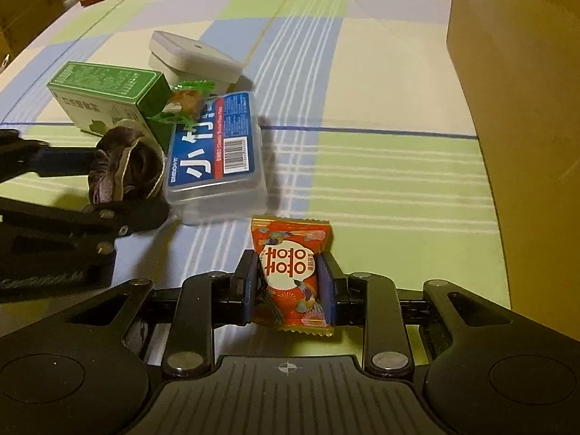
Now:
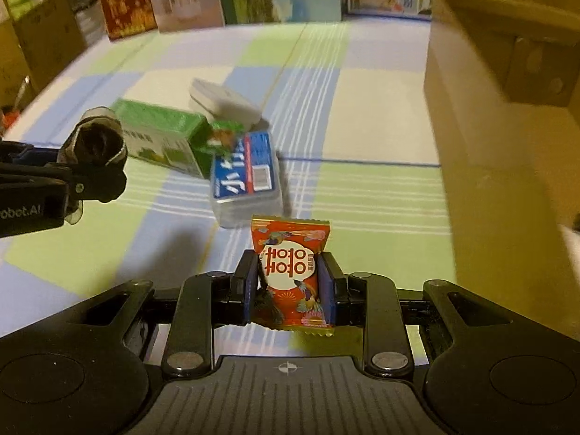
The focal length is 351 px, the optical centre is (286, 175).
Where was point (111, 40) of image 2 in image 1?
[83, 5]
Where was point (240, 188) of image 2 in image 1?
[204, 170]
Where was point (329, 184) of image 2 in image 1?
[332, 161]
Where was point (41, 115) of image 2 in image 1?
[1, 92]
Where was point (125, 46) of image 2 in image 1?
[96, 9]
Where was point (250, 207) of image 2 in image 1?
[224, 197]
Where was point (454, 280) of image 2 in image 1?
[506, 300]
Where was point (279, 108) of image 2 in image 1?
[266, 64]
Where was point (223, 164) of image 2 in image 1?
[184, 137]
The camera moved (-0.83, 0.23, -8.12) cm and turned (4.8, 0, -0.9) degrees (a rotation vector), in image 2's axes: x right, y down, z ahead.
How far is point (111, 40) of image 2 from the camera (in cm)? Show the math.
In image 1: (83, 5)
Lens distortion: too large to triangulate
Depth by eye ≈ 59.5 cm
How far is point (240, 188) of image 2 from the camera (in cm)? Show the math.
In image 1: (204, 170)
Lens distortion: small
With the camera's turn undone = (204, 170) rotated by (-4.8, 0, 0.9) degrees = (204, 198)
Disparity in x = 204 - 240 = -36 px
Pixels from centre = 204 - 286 = -82 px
Depth = (focal length × move right - pixels from centre × move ahead) / disparity = (351 × (-0.83) - (-82) × (-8.12)) / (-36) = (-291.33 - 665.84) / (-36) = -957.17 / (-36) = 26.6 cm
